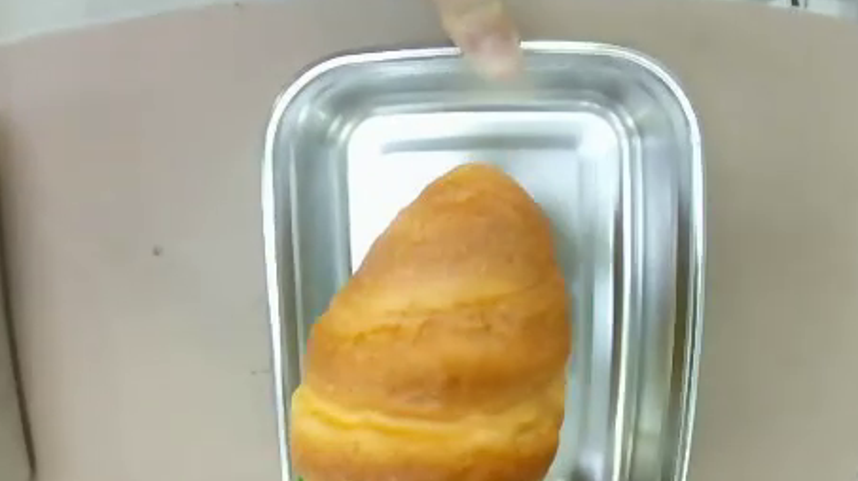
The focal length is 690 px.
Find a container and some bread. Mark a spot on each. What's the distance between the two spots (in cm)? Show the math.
Container: at (599, 137), depth ≈ 23.0 cm
Bread: at (427, 415), depth ≈ 10.7 cm
Gap in the image plane ≈ 10.4 cm
Depth gap = 23.0 - 10.7 = 12.3 cm
Straight-line distance = √(gap in the image plane² + depth gap²) = √(10.4² + 12.3²) = 16.1 cm
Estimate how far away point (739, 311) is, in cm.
23.7
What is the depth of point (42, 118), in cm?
25.7
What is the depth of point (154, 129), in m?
0.25
